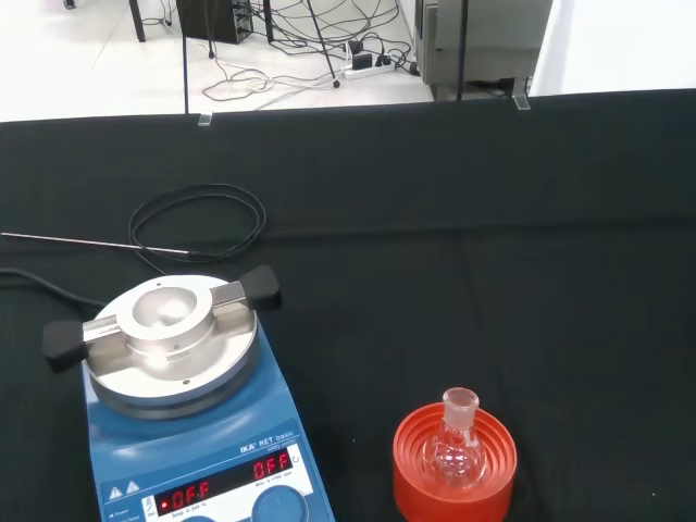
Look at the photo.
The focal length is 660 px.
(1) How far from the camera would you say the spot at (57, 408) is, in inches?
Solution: I'd estimate 24.0 in.
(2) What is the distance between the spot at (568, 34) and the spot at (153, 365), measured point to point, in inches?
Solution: 69.1 in
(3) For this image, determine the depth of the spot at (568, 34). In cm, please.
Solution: About 191.6 cm.
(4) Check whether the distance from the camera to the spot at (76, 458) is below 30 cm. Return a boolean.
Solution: False
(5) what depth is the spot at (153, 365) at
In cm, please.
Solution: Close to 52.1 cm.
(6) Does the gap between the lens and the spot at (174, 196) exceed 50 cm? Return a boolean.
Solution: True
